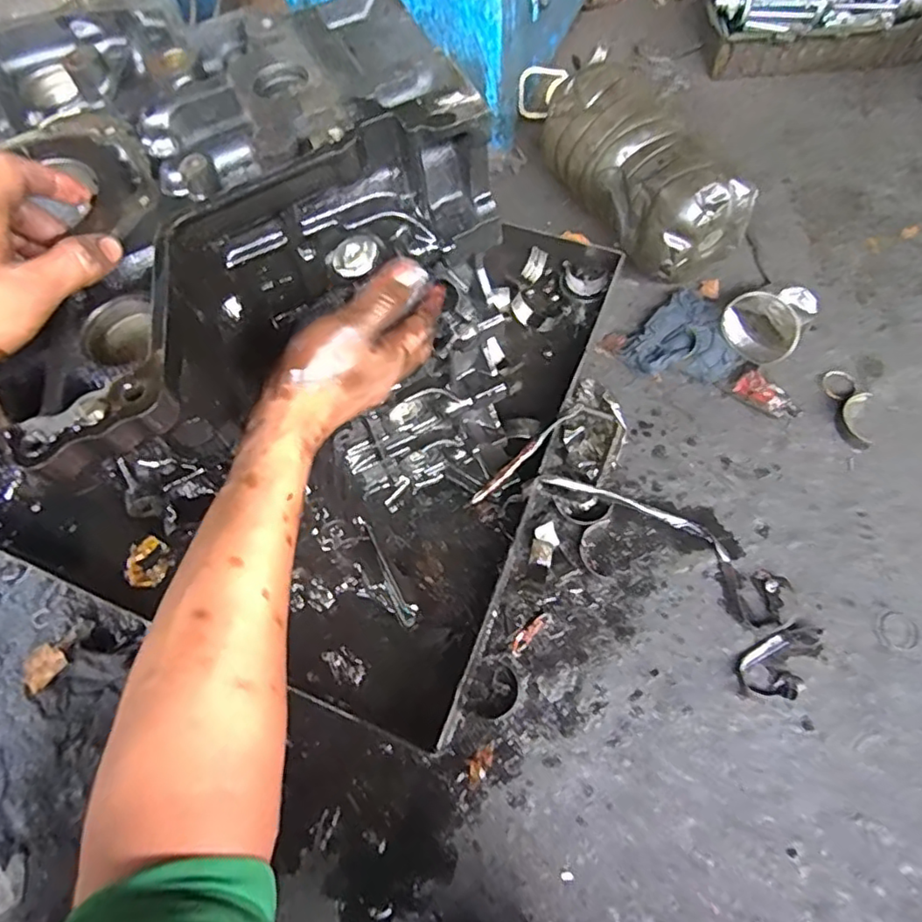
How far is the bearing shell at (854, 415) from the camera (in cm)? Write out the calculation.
Edges: (866, 391), (864, 447)
Actual span ~ 6.9 cm
Span in the image = sqrt((866 - 864)**2 + (447 - 391)**2) = 56 px
Focal length ~ 610 px
Depth = focal length * actual span / span in the image = 610 * 6.9 / 56 = 75.2 cm
